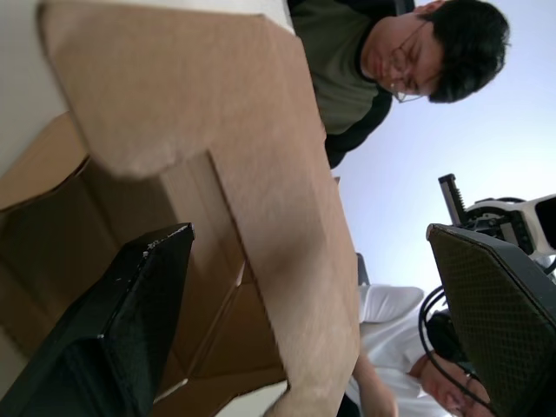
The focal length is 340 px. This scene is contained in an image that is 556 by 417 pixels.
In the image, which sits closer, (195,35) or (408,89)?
(195,35)

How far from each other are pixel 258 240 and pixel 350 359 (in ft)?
0.236

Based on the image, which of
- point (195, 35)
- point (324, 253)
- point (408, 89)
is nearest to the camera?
point (195, 35)

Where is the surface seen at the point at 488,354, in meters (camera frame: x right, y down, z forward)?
(0.045, 0.032, 0.072)

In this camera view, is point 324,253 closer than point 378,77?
Yes

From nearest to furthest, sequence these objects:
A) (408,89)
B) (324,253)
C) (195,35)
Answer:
(195,35), (324,253), (408,89)

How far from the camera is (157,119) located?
0.061m

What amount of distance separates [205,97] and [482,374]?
0.085m

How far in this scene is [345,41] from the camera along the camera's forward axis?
2.917 ft

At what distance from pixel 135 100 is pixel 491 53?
0.867m

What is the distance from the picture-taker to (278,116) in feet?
0.279

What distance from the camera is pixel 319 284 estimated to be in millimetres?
100

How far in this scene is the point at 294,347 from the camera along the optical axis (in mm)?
90

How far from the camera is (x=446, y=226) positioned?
9.7 cm

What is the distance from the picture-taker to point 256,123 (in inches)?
3.14

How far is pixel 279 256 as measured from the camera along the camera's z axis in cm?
8.5

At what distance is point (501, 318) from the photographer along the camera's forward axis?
0.067 m

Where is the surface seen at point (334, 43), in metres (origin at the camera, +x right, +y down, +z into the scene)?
(0.150, -0.424, 0.893)

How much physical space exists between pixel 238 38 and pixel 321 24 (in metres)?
0.934

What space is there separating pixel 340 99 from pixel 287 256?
92.5cm

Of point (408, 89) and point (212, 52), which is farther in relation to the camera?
point (408, 89)

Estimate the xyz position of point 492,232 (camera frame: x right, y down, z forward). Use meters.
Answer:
(0.169, 0.021, 0.268)

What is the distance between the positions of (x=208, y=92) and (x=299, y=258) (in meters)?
0.047
